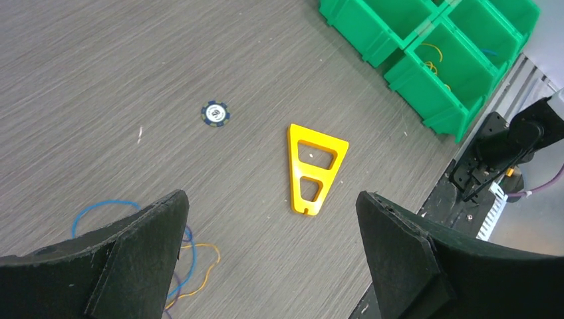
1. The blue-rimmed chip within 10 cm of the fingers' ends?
No
